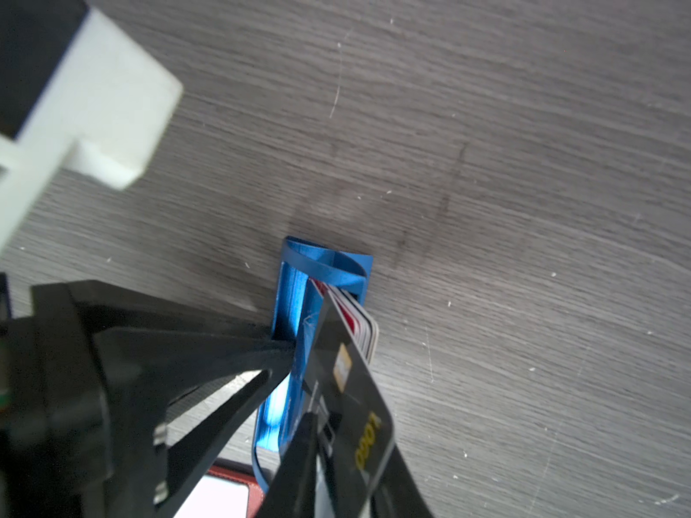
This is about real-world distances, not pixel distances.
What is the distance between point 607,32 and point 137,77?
0.169m

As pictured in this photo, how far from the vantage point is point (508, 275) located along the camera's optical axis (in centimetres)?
13.8

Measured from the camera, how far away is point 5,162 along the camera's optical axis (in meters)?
0.055

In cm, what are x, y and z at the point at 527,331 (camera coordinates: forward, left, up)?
(14.2, -9.0, -3.4)

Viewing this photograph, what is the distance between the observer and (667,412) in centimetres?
14.1

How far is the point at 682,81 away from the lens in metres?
0.118

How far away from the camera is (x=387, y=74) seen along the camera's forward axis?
0.129 m

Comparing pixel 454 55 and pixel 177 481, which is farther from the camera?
pixel 454 55

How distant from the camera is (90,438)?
70 millimetres

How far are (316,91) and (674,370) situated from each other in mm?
210

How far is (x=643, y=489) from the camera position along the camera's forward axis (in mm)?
149

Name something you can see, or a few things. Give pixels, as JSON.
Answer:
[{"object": "dark card", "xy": [355, 390]}, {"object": "credit cards", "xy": [364, 330]}]

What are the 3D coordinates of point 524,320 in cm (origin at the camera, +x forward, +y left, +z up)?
(14.1, -8.8, -2.8)

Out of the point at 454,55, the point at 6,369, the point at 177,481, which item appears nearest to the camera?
the point at 6,369

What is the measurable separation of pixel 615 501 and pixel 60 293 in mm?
267

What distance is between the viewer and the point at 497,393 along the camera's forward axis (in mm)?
149

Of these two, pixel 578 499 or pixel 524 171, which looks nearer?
pixel 524 171

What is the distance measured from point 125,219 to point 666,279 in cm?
26.6
